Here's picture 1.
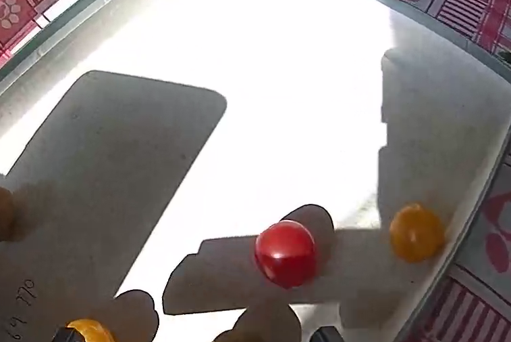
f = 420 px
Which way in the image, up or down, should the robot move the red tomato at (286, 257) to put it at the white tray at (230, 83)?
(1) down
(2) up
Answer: (2)
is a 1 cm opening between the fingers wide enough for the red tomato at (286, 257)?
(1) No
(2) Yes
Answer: (1)
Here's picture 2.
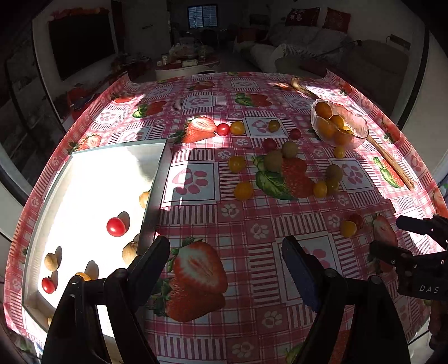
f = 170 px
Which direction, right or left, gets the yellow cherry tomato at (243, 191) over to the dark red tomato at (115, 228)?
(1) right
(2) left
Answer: (2)
